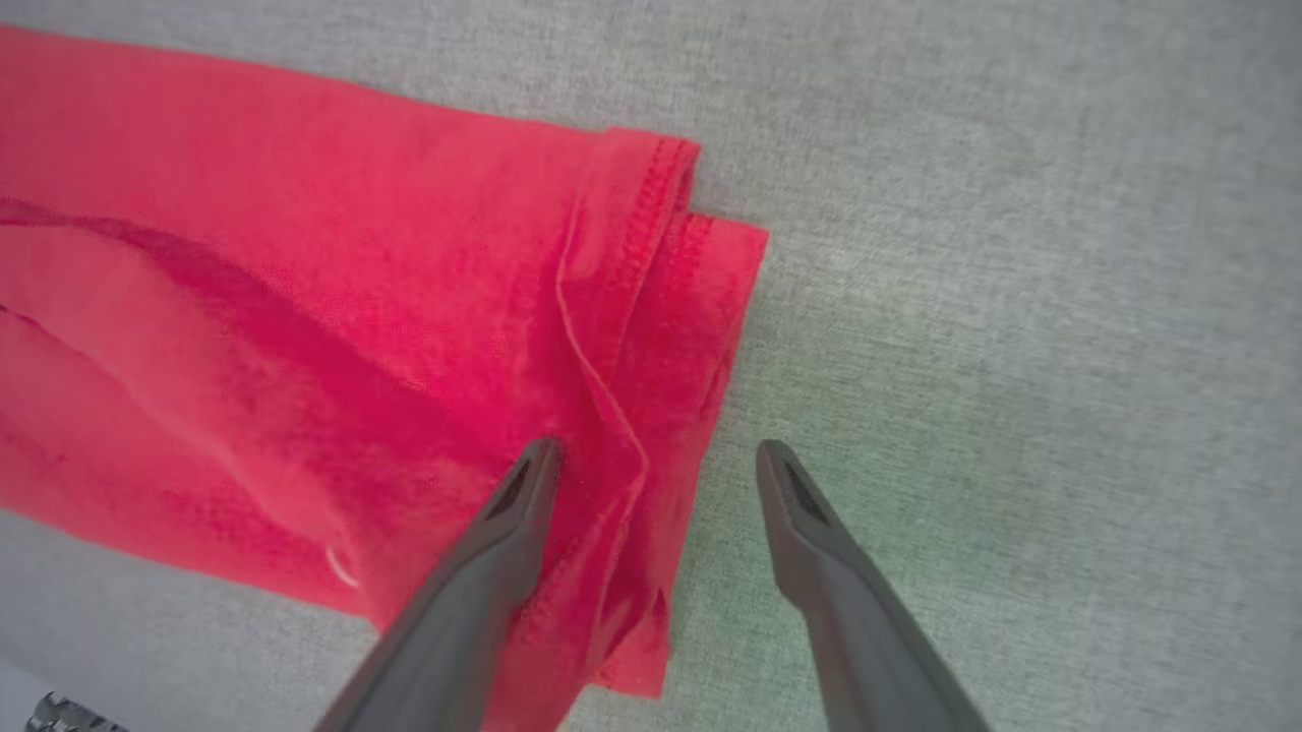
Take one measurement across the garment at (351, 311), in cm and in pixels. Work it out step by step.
Physical size ≈ 13.6 cm
Opposite edges: (302, 599), (389, 96)
Apparent size = sqrt((389 - 302)^2 + (599 - 96)^2) = 510 px
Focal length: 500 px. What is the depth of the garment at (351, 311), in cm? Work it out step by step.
Depth = focal length * physical size / apparent size = 500 * 13.6 / 510 = 13.3 cm
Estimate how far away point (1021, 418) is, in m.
0.116
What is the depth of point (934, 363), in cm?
11.7
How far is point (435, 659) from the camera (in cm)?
6.2
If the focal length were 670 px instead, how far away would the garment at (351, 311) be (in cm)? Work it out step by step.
Depth = focal length * physical size / apparent size = 670 * 13.6 / 510 = 17.9 cm
